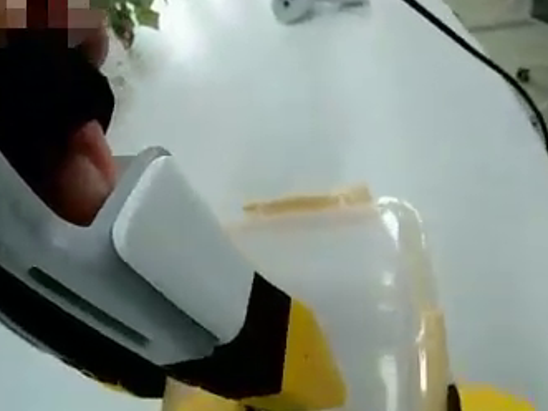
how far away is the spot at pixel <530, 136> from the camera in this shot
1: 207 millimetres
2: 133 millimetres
1

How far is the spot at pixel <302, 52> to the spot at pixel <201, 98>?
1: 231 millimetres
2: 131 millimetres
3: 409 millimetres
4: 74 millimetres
2

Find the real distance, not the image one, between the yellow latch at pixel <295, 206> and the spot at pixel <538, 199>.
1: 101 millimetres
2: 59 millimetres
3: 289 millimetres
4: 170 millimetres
4

